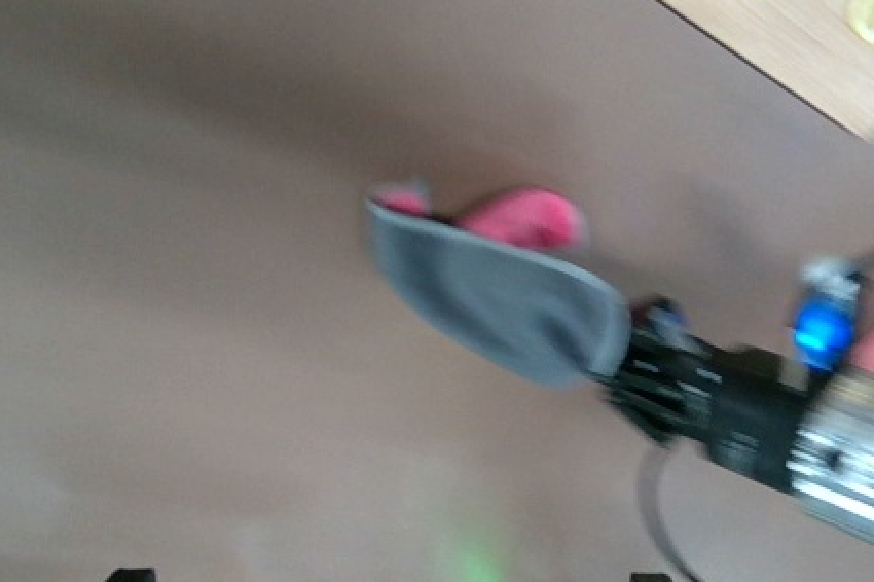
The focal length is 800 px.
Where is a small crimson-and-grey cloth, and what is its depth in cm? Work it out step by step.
Position in the image: (570, 330)
Edges: (376, 251), (624, 351)
Size in the image = sqrt((624 - 376)^2 + (351 - 251)^2) = 267 px
Actual size: about 18.2 cm
Distance from the camera = focal length * actual size / size in the image = 800 * 18.2 / 267 = 54.5 cm
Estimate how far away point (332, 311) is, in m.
0.595
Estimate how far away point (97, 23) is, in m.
0.421
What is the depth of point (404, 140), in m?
0.522
